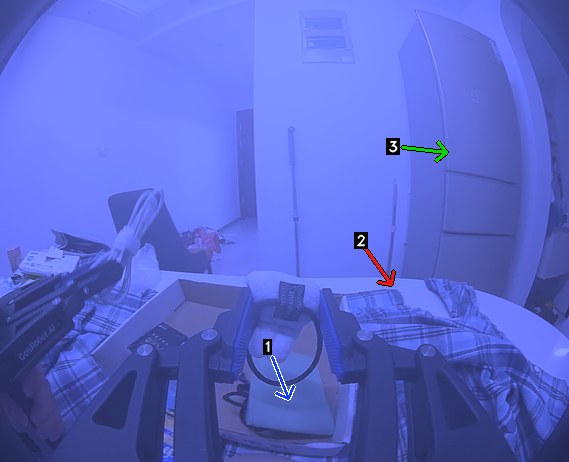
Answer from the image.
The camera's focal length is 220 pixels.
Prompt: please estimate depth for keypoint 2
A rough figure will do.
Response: Approximately 14 inches.

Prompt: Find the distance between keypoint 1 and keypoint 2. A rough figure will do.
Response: The distance is about 12 inches.

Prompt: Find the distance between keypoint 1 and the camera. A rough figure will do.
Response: Looks like 6 inches.

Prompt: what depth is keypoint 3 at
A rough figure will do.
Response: It's roughly 25 inches from the lens.

